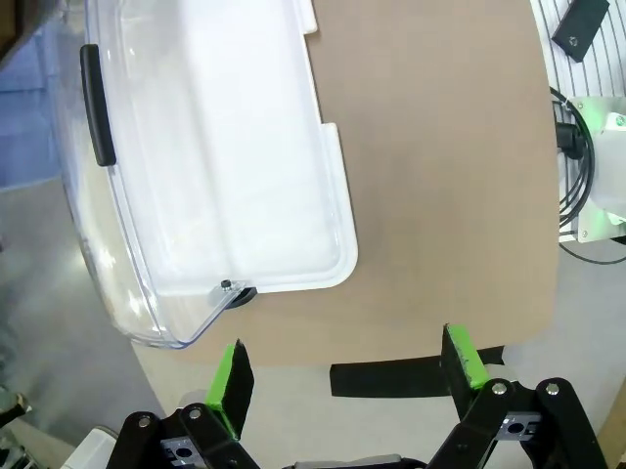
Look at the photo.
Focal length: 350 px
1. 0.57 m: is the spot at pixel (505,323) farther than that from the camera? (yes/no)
no
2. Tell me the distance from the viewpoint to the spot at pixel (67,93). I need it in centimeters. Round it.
Looks like 21 cm.
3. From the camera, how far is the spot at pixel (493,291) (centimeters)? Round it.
The spot at pixel (493,291) sits about 40 cm away.
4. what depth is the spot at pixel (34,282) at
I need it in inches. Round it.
Its depth is about 73 in.
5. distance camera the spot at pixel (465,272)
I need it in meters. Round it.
0.39 m, roughly.
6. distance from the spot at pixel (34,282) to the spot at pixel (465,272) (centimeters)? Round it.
Straight line: 255 cm.
